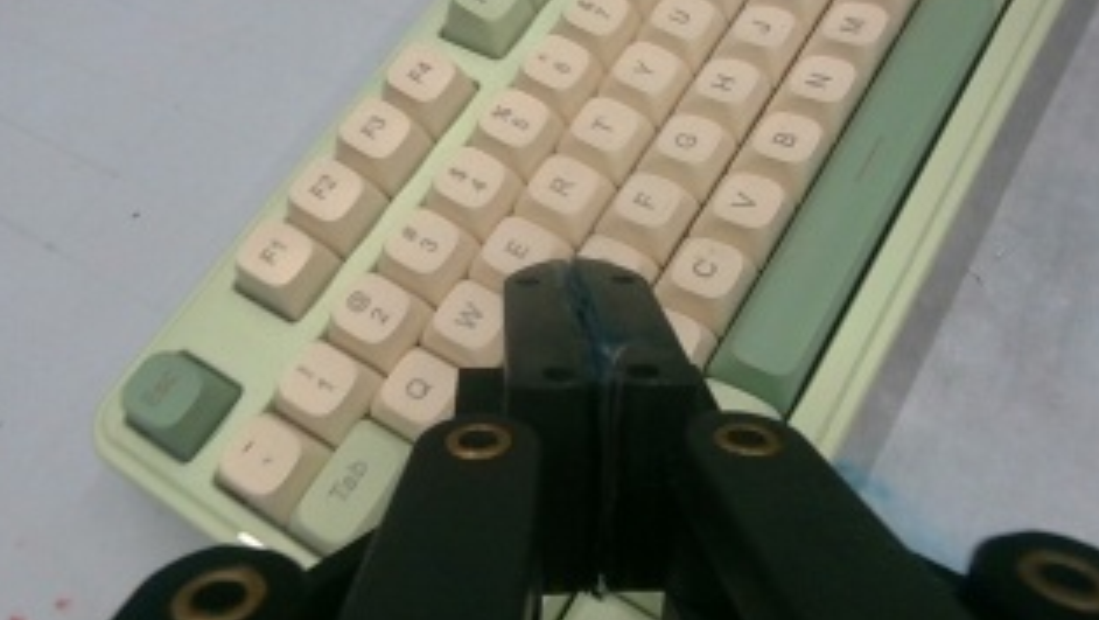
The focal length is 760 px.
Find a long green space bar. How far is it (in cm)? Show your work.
Pixel: (768, 355)
Endpoints: (835, 149), (906, 188)
Size in pixels = sqrt((906 - 835)^2 + (188 - 149)^2) = 81 px
True size: about 1.7 cm
Distance = focal length * true size / size in pixels = 760 * 1.7 / 81 = 16.0 cm
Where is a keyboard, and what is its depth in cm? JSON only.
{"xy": [705, 120], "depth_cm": 17.3}
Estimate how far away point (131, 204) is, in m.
0.234
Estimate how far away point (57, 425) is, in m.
0.205
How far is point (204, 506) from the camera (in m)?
0.157
